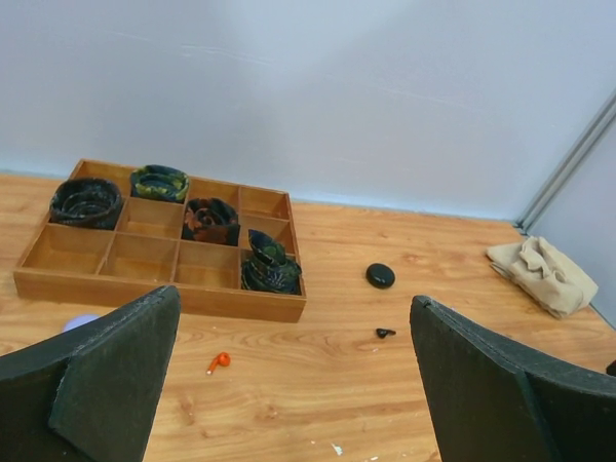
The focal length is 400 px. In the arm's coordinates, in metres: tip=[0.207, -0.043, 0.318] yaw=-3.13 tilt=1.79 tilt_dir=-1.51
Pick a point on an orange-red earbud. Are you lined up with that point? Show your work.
Orange-red earbud: at (222, 359)
Going straight down, the gripper lands: below the image
Error right in the image ≈ -0.014 m
Error up in the image ≈ 0.189 m
Image right, in the arm's axes = (cos(yaw), sin(yaw)) = (cos(-3.13), sin(-3.13)) = (-1.000, -0.012)
Image up, in the arm's axes = (-sin(yaw), cos(yaw)) = (0.012, -1.000)
Move = error right * image right + error up * image up = -0.014 * (-1.000, -0.012) + 0.189 * (0.012, -1.000) = (0.016, -0.189) m
Target = tip + move = (0.207, -0.043) + (0.016, -0.189) = (0.223, -0.232) m
Length of the move = sqrt(0.016^2 + (-0.189)^2) = 0.190 m
Lined up (within 0.02 m)? 0.190 >= 0.02, so no
